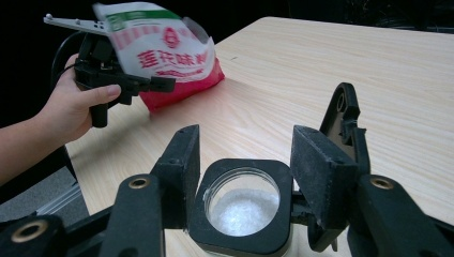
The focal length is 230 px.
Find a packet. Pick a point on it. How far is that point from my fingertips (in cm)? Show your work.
Where the fingertips would meet: pixel (244, 146), depth ≈ 11.2 cm
Packet: pixel (163, 45), depth ≈ 32.6 cm
Ahead = object depth − fingertip depth = 32.6 − 11.2 = 21.4 cm
Right of the fingertips ≈ -9.7 cm
Down from the fingertips ≈ -12.6 cm
Distance = √(ahead² + right² + down²) = √(21.4² + (-9.7)² + (-12.6)²) = 26.7 cm
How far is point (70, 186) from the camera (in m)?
1.259
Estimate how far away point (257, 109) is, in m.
0.368
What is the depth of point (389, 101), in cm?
31.1
